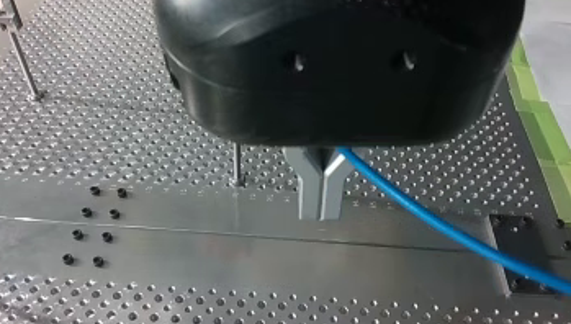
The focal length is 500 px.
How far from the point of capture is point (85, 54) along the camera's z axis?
0.734 m

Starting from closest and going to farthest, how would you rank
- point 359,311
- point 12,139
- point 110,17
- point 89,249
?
point 359,311, point 89,249, point 12,139, point 110,17

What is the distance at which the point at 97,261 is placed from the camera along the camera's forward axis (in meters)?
0.502

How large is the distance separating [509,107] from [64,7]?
0.705 meters

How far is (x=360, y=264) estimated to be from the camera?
0.518m

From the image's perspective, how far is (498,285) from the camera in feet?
1.677

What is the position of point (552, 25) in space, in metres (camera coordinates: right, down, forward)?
(0.460, -0.235, 0.873)

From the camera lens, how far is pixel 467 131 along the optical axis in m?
0.671

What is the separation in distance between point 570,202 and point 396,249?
230 millimetres

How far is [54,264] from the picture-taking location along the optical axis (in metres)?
0.498

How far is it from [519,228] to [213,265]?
34.1 cm

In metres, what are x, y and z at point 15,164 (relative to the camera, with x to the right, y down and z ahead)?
(-0.318, 0.003, 0.586)

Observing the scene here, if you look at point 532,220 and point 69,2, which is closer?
point 532,220

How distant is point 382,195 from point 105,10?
0.550 m

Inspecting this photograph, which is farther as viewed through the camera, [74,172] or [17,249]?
[74,172]

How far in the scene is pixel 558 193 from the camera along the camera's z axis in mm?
600

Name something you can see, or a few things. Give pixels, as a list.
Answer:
- blue cable [462,239]

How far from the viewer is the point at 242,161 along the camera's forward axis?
0.610 metres
